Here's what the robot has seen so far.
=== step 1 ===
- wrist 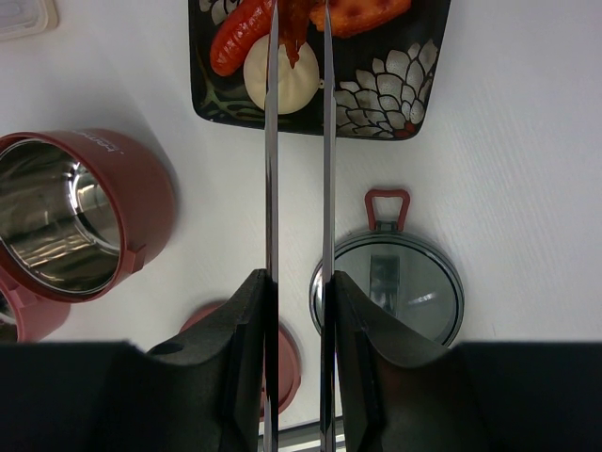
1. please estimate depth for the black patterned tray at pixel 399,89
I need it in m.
approximately 0.280 metres
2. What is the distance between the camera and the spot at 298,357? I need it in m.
approximately 0.396 metres
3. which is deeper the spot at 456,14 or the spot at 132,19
the spot at 132,19
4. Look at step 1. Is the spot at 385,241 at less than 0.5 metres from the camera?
yes
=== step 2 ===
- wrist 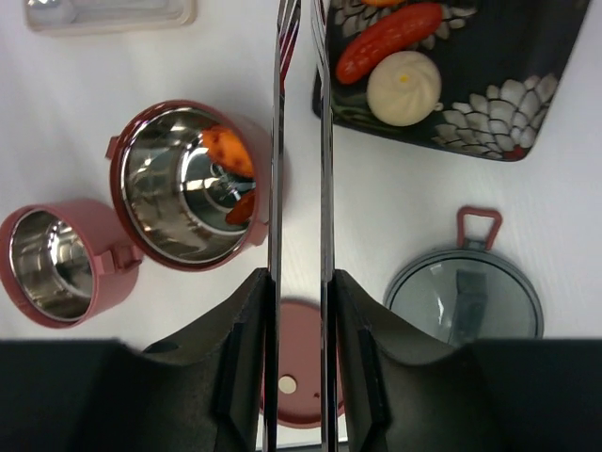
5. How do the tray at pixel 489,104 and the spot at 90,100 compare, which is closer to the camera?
the tray at pixel 489,104
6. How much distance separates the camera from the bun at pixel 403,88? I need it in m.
approximately 0.289 metres
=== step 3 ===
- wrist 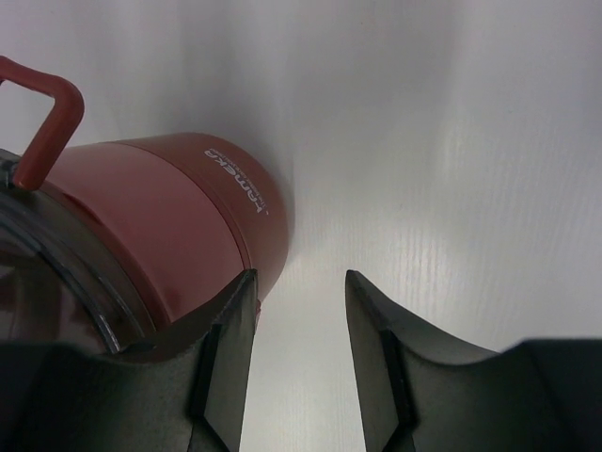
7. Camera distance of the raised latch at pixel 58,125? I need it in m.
approximately 0.111 metres
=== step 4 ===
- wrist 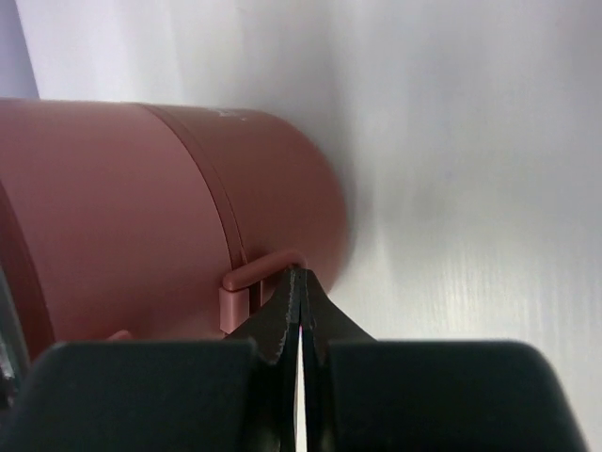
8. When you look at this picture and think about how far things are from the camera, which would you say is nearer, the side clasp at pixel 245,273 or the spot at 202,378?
the spot at 202,378
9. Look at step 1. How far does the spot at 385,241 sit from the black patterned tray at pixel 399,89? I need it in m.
approximately 0.125 metres
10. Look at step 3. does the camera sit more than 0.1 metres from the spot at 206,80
yes
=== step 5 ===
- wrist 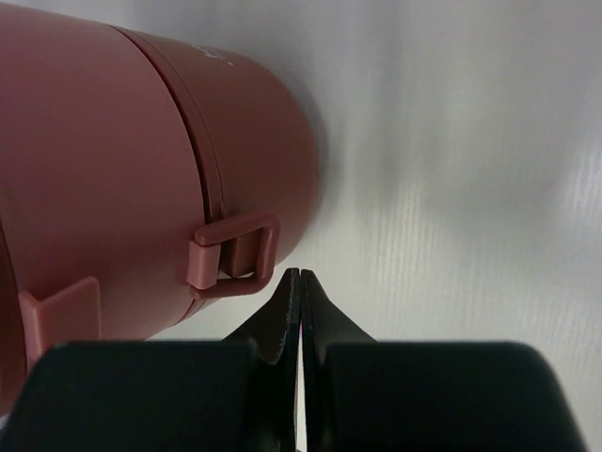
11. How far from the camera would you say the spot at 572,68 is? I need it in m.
approximately 0.145 metres
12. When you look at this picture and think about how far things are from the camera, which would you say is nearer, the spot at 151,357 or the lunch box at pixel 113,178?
the spot at 151,357
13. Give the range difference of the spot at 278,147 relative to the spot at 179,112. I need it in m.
approximately 0.040 metres
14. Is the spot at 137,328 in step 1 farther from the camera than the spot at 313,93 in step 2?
yes
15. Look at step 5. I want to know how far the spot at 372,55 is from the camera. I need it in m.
approximately 0.186 metres
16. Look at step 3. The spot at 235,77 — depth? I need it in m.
approximately 0.257 metres
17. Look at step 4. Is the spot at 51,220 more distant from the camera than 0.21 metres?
no
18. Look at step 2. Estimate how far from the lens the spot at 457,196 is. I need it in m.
approximately 0.336 metres
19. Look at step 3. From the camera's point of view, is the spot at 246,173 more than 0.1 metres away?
yes
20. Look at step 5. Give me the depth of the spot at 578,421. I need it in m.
approximately 0.177 metres
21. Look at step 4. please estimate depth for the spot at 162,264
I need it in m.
approximately 0.119 metres
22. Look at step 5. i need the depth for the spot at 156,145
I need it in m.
approximately 0.120 metres
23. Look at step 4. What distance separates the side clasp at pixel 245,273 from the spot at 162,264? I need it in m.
approximately 0.029 metres
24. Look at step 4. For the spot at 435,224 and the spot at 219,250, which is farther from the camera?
the spot at 435,224
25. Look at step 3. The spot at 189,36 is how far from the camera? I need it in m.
approximately 0.255 metres
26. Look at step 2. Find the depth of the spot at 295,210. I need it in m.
approximately 0.382 metres
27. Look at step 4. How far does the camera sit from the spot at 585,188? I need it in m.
approximately 0.140 metres
